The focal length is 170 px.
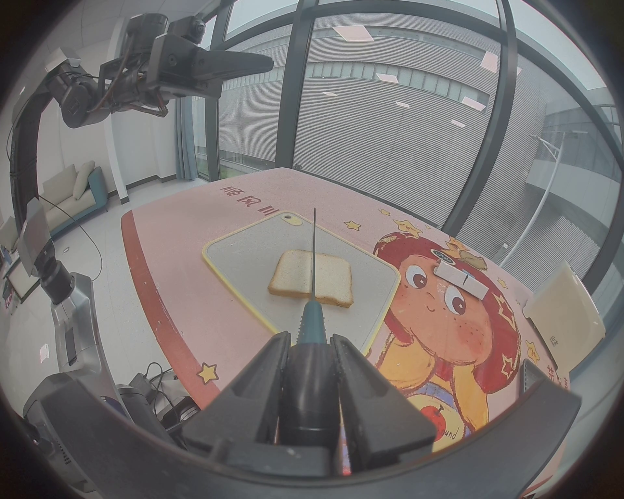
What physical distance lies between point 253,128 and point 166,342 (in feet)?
6.80

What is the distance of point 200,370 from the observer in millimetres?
114

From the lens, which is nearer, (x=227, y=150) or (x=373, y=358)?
(x=373, y=358)

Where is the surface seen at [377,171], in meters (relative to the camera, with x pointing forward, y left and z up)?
(1.125, -0.486, 0.573)

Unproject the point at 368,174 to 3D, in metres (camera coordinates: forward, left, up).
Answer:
(1.176, -0.434, 0.565)

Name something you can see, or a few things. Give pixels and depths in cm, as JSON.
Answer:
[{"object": "bread", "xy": [296, 275], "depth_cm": 20.4}, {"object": "knife", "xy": [313, 261], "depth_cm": 22.3}]

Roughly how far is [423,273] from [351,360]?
27.3cm

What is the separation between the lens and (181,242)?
23.1 centimetres

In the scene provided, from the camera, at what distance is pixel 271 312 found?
172 mm

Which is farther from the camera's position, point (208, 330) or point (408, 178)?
point (408, 178)

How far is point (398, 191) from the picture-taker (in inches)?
43.42

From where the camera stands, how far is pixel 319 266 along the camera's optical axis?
0.22 meters

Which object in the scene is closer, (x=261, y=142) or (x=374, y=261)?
(x=374, y=261)

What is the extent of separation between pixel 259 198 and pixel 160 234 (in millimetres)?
226

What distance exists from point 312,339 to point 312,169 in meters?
1.55

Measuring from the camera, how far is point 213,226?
0.28 meters

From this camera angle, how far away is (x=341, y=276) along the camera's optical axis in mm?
216

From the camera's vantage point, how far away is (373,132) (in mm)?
997
